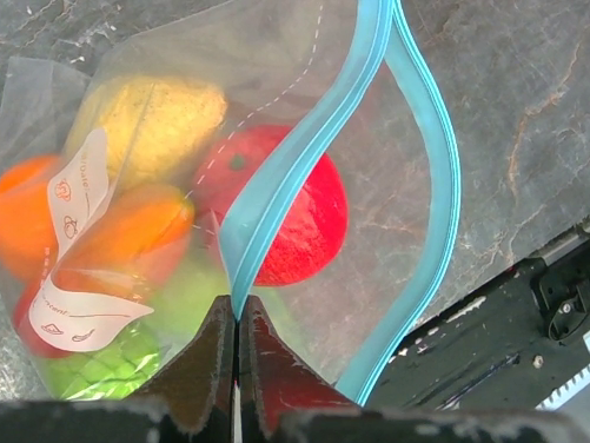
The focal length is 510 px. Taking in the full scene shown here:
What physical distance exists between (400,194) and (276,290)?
0.135 metres

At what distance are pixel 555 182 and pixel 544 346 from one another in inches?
6.07

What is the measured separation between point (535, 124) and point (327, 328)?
0.932 feet

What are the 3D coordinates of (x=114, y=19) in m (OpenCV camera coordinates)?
(-0.124, -0.139, 0.344)

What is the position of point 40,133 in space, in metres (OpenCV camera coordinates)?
(-0.164, -0.057, 0.314)

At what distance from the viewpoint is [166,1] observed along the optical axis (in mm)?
361

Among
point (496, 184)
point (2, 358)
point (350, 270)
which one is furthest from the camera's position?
point (496, 184)

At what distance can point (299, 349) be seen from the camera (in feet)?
1.246

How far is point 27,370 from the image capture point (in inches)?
11.78

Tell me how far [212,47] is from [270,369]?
1.051 feet

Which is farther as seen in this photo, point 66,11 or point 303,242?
point 66,11

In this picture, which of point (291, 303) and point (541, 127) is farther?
point (541, 127)

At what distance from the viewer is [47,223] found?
25.1cm

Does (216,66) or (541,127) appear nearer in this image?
(216,66)

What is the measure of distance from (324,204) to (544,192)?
0.323 m

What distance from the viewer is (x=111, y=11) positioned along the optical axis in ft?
1.127

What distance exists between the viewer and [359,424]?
3.3 centimetres

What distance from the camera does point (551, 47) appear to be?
1.703ft

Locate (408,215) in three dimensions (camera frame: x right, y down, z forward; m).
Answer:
(0.092, -0.005, 0.431)

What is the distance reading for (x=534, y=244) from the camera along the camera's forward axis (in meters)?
0.487

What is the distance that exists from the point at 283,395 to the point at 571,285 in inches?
18.99

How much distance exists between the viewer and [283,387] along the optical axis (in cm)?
8.4

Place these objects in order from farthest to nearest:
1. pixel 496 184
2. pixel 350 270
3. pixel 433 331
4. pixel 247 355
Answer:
pixel 496 184 → pixel 433 331 → pixel 350 270 → pixel 247 355
